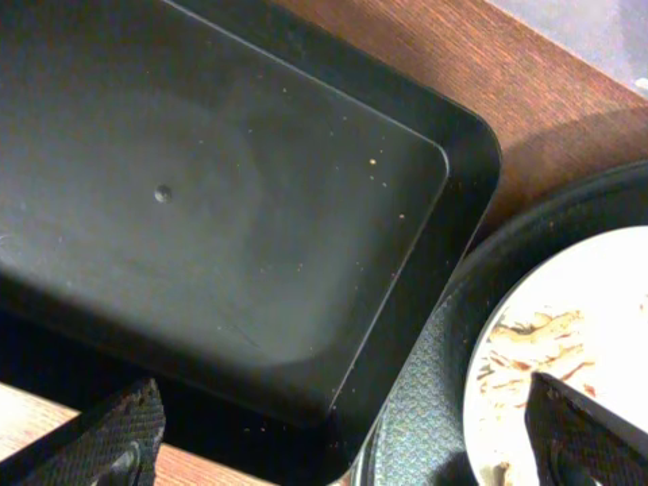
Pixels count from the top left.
Sideways move to line up with the black tray at pixel (185, 203), please. Report lengths in cm. left 7.9 centimetres
